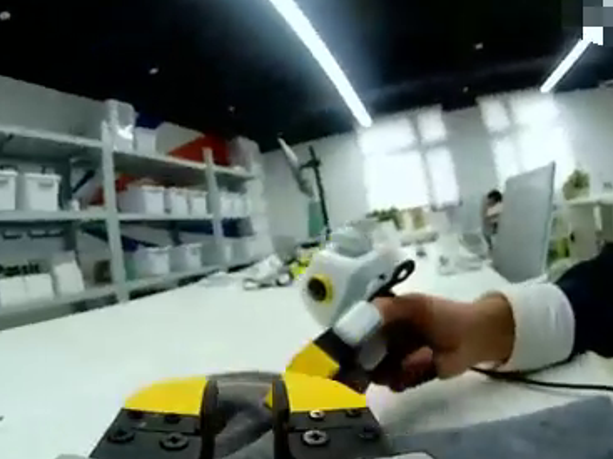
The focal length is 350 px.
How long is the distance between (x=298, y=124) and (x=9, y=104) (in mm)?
4415

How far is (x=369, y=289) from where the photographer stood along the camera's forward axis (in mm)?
287

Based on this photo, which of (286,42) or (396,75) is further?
(396,75)

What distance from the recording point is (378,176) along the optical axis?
20.081ft

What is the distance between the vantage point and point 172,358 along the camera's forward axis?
0.50 metres

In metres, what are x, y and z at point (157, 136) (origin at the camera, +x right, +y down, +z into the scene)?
(-1.869, -1.206, 4.132)

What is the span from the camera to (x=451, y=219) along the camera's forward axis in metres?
5.68

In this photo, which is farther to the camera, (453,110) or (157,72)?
(453,110)

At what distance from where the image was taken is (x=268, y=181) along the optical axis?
6.25 m

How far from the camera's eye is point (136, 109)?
12.047 feet

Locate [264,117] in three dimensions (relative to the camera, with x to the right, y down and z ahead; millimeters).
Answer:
(-603, -1705, 5201)

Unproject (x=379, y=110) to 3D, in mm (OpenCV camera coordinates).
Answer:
(1342, -2037, 5895)

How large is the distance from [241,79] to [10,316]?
3403 millimetres

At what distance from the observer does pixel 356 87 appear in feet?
15.82

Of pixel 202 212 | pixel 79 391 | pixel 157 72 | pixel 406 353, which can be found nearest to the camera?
pixel 406 353

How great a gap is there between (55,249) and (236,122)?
3410mm

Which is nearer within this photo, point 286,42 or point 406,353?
point 406,353

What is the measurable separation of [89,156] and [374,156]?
4.80 metres

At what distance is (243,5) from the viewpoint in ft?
8.19

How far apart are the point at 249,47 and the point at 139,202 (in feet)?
6.12

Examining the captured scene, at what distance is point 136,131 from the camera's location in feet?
9.41

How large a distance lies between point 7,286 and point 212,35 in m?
2.69

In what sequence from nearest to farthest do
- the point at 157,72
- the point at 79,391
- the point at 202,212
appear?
the point at 79,391 → the point at 157,72 → the point at 202,212
